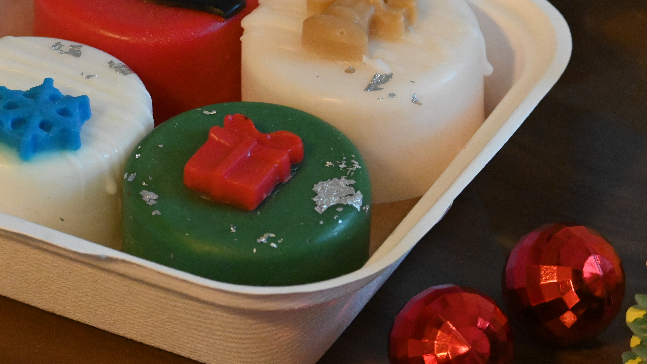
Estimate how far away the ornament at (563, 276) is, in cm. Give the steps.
Edges: (503, 283), (625, 283)
True size ≈ 3.0 cm
Size in pixels = 625 − 503 = 122 px
Focal length ≈ 3880 px
Depth = focal length × true size / size in pixels = 3880 × 3.0 / 122 = 95.4 cm
